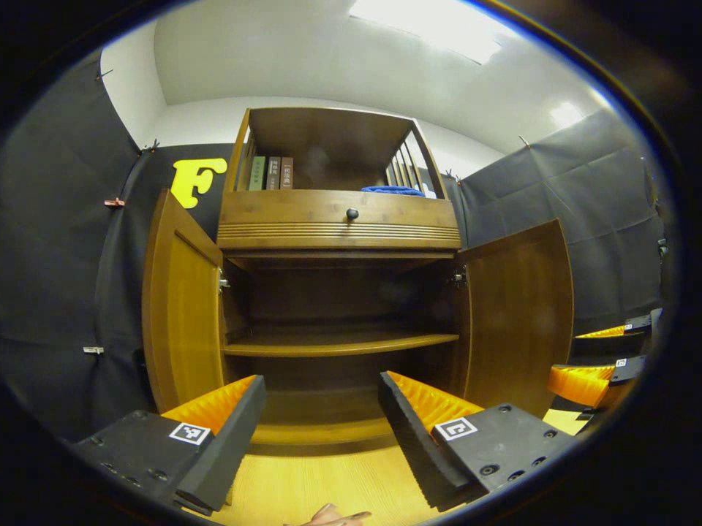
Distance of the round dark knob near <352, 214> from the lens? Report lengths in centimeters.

Depth: 48.1 centimeters.

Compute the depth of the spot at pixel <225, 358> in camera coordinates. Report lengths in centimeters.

Roughly 38.8 centimeters from the viewpoint.

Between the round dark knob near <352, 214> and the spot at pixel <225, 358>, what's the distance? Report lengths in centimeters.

roughly 43.2 centimeters

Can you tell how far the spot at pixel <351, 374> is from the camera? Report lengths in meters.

It's roughly 0.747 meters from the lens.

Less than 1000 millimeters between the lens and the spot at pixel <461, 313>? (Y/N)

Y

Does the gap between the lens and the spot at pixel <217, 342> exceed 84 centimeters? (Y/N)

N

